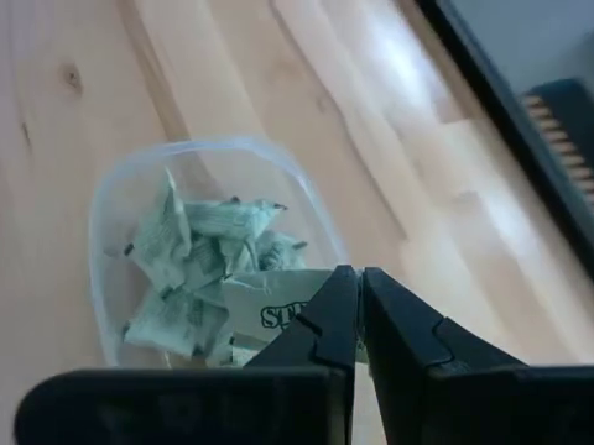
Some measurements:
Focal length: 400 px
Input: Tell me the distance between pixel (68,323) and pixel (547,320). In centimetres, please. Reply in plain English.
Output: The straight-line distance between pixel (68,323) and pixel (547,320) is 27.5 centimeters.
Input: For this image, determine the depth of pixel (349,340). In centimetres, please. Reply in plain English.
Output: The camera sees pixel (349,340) at a depth of 6.7 centimeters.
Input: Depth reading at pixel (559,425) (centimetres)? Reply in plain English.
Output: Measured from the camera, pixel (559,425) is 3.5 centimeters away.
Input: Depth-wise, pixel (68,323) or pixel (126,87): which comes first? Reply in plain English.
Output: Between pixel (68,323) and pixel (126,87), the one closer to the camera is pixel (68,323).
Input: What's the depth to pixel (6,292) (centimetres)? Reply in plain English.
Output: The distance from the camera to pixel (6,292) is 18.1 centimeters.
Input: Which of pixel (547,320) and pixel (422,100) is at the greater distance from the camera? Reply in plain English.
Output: In this photo, of pixel (547,320) and pixel (422,100), the more distant one is pixel (422,100).
